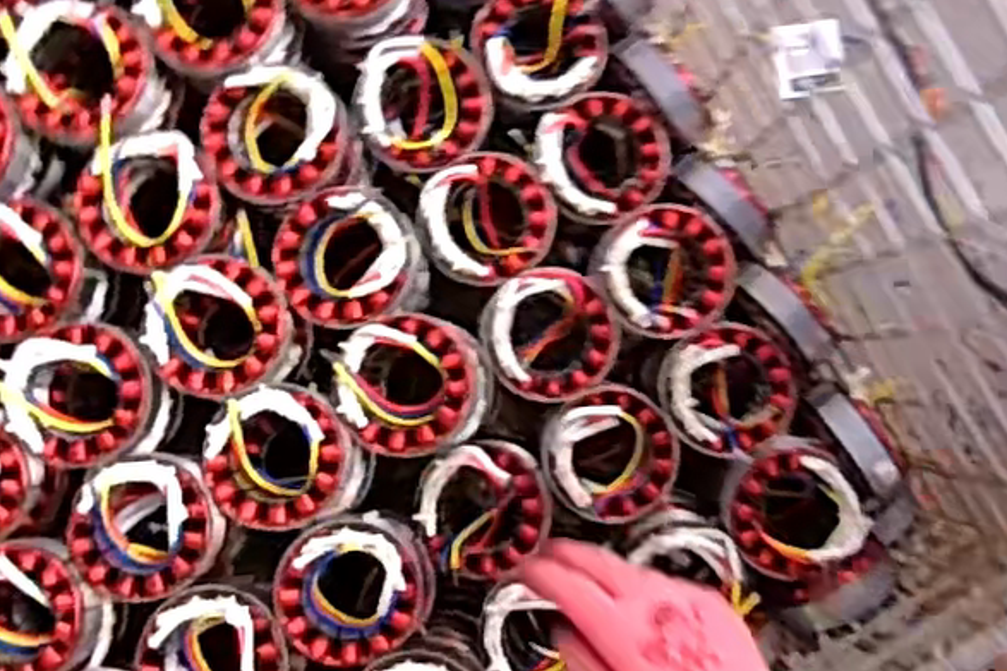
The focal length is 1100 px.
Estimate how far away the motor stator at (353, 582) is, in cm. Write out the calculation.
Edges: (271, 592), (436, 591)
Physical span ≈ 10.2 cm
Span in the image = √((436 - 271)² + (592 - 591)²) = 165 px
Depth = focal length × physical span / span in the image = 1100 × 10.2 / 165 = 68.0 cm
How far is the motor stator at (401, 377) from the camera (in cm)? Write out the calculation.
Edges: (332, 385), (493, 385)
Physical span ≈ 10.2 cm
Span in the image = 493 - 332 = 161 px
Depth = focal length × physical span / span in the image = 1100 × 10.2 / 161 = 69.7 cm
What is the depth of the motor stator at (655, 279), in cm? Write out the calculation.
Edges: (631, 213), (704, 327)
Physical span ≈ 9.0 cm
Span in the image = √((704 - 631)² + (327 - 213)²) = 135 px
Depth = focal length × physical span / span in the image = 1100 × 9.0 / 135 = 73.3 cm
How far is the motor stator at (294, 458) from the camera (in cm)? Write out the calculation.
Edges: (199, 461), (368, 460)
Physical span ≈ 10.5 cm
Span in the image = √((368 - 199)² + (461 - 460)²) = 169 px
Depth = focal length × physical span / span in the image = 1100 × 10.5 / 169 = 68.3 cm
